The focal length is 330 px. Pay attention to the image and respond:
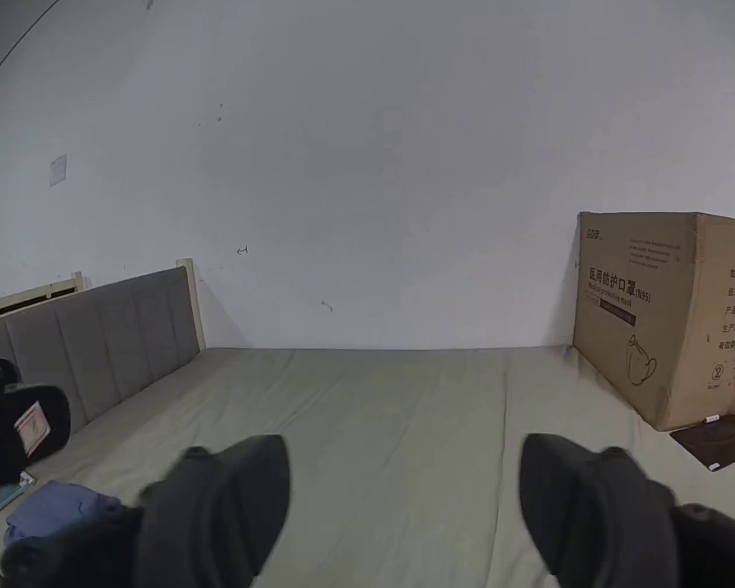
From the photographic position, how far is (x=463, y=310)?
114.3 centimetres

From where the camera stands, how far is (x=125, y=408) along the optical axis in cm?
79.5

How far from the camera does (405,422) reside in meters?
0.724

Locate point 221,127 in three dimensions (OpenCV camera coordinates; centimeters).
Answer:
(-59.1, -65.5, 114.8)

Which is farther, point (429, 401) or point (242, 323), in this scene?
point (242, 323)

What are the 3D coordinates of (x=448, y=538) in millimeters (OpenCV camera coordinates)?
(111, 362, 395)

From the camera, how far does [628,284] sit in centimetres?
70.9

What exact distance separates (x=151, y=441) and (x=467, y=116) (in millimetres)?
1332

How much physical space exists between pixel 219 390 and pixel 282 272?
1.610ft

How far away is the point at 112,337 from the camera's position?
838 mm

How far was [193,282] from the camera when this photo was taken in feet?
4.211

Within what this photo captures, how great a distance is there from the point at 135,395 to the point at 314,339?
2.241 ft

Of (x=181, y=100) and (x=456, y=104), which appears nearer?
(x=456, y=104)

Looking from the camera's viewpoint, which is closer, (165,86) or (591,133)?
(591,133)

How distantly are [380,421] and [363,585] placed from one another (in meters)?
0.420

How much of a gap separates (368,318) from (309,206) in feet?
1.500

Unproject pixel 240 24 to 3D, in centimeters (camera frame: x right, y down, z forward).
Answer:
(-56.5, -112.2, 104.3)

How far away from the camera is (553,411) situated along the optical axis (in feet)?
2.248

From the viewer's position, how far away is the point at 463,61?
95.3 cm

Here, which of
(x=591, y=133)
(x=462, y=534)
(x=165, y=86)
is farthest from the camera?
(x=165, y=86)

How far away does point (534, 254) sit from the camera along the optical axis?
3.474 ft

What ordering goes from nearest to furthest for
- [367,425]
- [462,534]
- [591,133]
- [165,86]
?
1. [462,534]
2. [367,425]
3. [591,133]
4. [165,86]

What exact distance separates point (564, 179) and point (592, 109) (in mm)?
308
